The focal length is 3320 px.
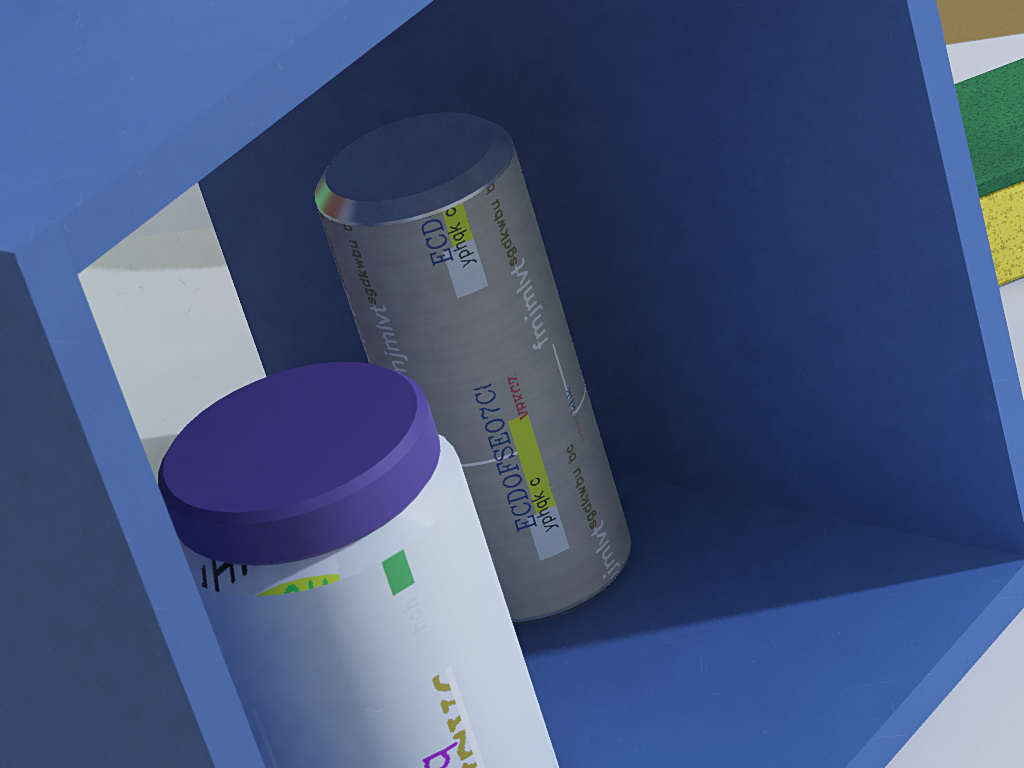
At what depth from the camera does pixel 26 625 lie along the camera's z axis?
65.4 cm

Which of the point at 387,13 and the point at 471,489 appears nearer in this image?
the point at 387,13

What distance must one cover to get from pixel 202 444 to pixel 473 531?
0.220 feet

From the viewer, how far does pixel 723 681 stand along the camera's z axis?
2.800ft

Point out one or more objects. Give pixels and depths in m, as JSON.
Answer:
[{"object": "can", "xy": [480, 345], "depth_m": 0.850}]

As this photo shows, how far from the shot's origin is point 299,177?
0.965 meters

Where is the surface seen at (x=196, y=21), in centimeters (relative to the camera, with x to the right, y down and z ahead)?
(-6.2, -7.1, 65.0)

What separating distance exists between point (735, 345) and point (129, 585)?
302 mm

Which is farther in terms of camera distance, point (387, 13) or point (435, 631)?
point (435, 631)

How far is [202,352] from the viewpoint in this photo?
110.4 cm

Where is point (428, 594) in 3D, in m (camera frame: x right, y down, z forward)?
(-0.019, 0.049, 0.765)

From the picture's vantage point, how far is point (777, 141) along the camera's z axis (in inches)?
32.90

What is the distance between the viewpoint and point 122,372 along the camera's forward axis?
110.7 cm

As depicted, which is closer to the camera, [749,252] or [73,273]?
[73,273]

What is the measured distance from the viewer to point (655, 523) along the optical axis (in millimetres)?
924

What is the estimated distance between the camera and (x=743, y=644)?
34.04 inches

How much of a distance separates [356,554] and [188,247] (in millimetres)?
435

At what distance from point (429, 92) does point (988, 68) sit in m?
0.289
